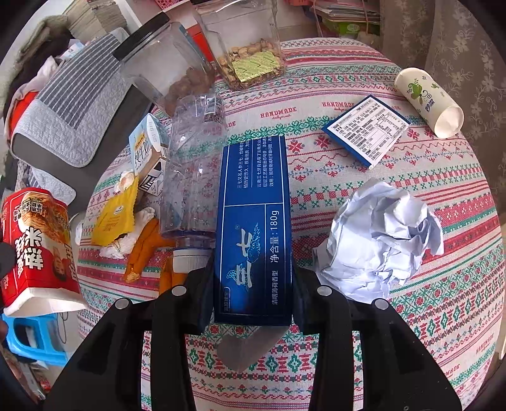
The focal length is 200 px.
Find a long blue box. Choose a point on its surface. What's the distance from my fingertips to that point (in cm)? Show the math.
Where the fingertips would meet: pixel (255, 260), depth ≈ 12.9 cm
Long blue box: pixel (253, 228), depth ≈ 10.5 cm
Forward = object depth - fingertip depth = 10.5 - 12.9 = -2.4 cm
Right of the fingertips ≈ -0.1 cm
Down from the fingertips ≈ -2.5 cm
Straight-line distance = √(forward² + right² + down²) = √((-2.4)² + (-0.1)² + (-2.5)²) = 3.5 cm
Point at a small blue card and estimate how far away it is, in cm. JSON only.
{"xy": [367, 130], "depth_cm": 14.8}
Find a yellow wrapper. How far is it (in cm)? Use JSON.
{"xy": [114, 218], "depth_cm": 18.5}
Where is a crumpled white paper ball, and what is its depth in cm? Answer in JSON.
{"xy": [379, 240], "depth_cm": 8.5}
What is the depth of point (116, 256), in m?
0.173
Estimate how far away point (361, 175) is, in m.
0.154
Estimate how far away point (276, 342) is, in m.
0.120
